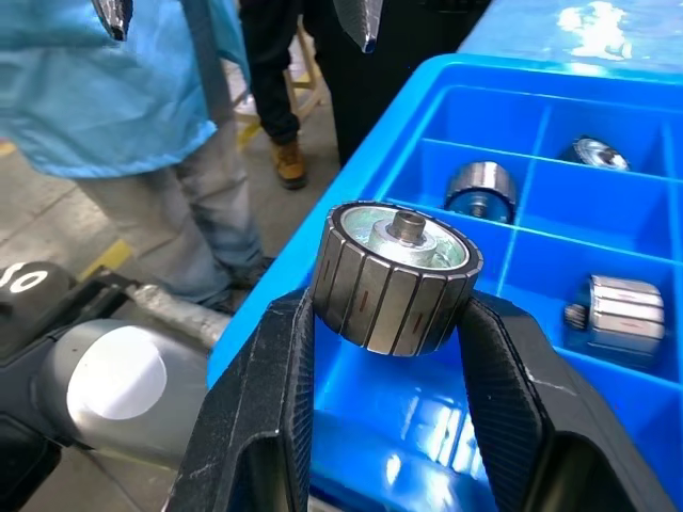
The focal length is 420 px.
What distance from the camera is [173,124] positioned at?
62.5cm

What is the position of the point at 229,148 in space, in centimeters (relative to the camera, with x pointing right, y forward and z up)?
(-21.9, 86.1, 22.3)

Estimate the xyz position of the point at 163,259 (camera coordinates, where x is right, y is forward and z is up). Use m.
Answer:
(-0.353, 0.858, -0.003)

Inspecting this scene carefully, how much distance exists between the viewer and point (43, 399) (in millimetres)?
272

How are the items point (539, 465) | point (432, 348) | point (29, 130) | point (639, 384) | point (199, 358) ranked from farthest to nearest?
point (29, 130)
point (199, 358)
point (639, 384)
point (432, 348)
point (539, 465)

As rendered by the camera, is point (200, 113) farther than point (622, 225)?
Yes

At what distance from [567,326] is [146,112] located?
0.595 m

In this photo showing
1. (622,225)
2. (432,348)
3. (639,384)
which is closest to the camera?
(432,348)

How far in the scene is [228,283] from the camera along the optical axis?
1084 millimetres

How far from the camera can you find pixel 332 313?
0.090m

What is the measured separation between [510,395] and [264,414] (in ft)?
0.128

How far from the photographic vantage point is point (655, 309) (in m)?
0.141

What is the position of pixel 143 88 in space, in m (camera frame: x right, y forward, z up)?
(-0.258, 0.556, 0.226)

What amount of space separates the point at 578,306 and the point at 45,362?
314 millimetres

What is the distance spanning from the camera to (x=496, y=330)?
0.250 ft

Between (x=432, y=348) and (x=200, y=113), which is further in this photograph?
(x=200, y=113)

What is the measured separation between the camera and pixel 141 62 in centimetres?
53.0

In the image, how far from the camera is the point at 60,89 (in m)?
0.512

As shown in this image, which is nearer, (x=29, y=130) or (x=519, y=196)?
(x=519, y=196)

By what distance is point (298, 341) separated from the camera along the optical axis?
7.5 centimetres

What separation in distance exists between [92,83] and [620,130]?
56.6 cm

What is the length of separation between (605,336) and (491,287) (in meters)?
0.044

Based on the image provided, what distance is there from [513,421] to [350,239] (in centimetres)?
4.4
